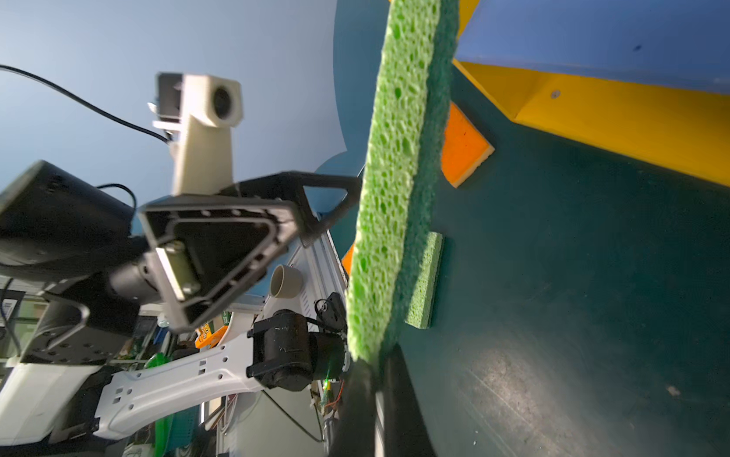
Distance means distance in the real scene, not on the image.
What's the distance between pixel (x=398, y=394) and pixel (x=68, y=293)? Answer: Looks like 26.0 cm.
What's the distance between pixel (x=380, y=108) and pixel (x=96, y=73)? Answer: Looks like 56.9 cm.
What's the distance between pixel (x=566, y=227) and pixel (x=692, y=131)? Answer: Looks like 11.7 cm.
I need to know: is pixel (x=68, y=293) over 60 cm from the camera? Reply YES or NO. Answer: NO.
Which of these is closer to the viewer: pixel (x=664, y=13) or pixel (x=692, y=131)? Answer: Closer: pixel (x=664, y=13)
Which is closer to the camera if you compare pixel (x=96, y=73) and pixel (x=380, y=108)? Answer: Pixel (x=380, y=108) is nearer the lens.
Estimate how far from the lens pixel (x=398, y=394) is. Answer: 7.7 cm or so.
